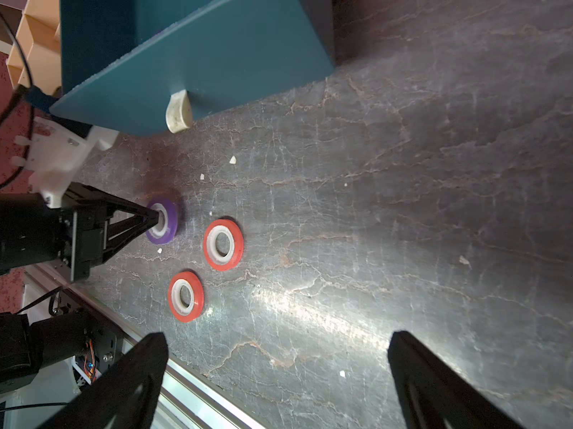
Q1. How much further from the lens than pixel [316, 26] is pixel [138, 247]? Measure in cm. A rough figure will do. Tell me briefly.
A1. Roughly 23cm.

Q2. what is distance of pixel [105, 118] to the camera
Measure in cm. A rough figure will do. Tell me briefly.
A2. Looks like 17cm.

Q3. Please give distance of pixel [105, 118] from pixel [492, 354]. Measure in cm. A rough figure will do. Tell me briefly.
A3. 31cm

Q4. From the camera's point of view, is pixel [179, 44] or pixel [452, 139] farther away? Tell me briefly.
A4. Looks like pixel [452, 139].

